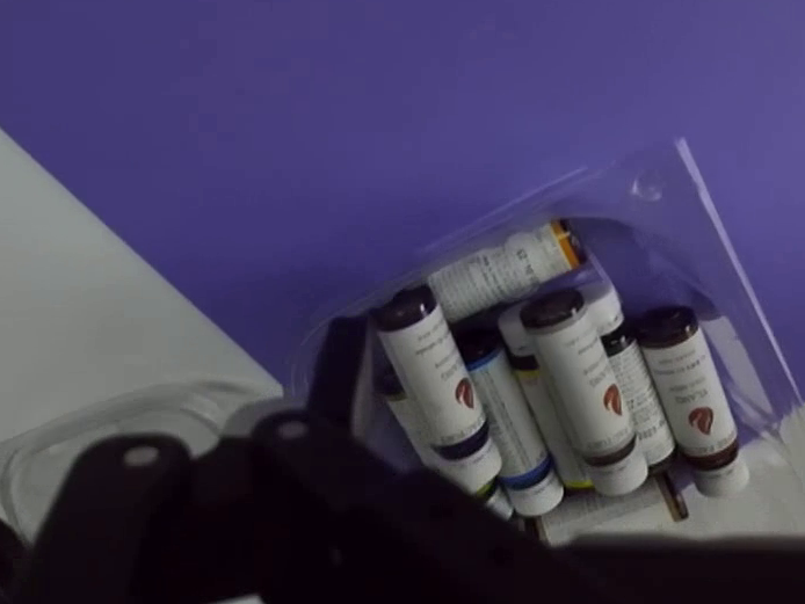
| the small white bottle at pixel <556, 314> measured width (metres) | 0.022 |
| the small white bottle at pixel <556, 314> measured length (metres) | 0.079 |
| depth of the small white bottle at pixel <556, 314> (metres) | 0.286 |
